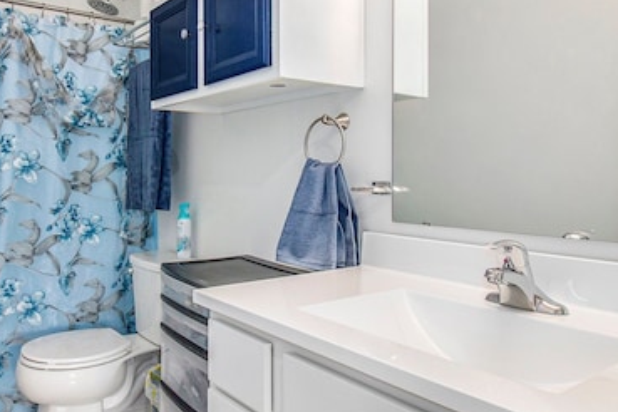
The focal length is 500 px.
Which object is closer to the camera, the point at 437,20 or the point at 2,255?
the point at 437,20

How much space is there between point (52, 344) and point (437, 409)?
1.73 metres

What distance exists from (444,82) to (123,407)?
5.81ft

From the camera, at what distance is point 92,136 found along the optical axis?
7.43 ft

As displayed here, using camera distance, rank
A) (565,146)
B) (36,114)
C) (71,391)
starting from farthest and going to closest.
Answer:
(36,114) > (71,391) > (565,146)

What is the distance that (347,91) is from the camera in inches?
58.3

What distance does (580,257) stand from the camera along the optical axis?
1102 millimetres

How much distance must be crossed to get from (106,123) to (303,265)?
4.60 feet

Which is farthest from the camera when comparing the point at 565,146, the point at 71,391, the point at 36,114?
the point at 36,114

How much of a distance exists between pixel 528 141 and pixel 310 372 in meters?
0.70

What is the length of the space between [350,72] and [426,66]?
0.66 ft

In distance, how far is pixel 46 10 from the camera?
2202 mm

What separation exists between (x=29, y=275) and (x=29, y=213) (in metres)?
0.29

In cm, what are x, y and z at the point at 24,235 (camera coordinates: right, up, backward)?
(-130, -14, -210)

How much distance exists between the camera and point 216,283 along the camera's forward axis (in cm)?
133

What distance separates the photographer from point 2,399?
210cm

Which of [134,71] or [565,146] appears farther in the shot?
[134,71]

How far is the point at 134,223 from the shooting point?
2.41 meters

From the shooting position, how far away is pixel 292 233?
1.47 meters

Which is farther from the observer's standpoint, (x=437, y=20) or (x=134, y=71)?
(x=134, y=71)

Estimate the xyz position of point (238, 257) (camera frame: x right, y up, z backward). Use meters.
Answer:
(-0.26, -0.18, -1.76)

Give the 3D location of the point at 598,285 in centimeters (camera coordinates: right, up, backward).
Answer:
(54, -15, -107)

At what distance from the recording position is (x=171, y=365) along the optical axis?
58.2 inches
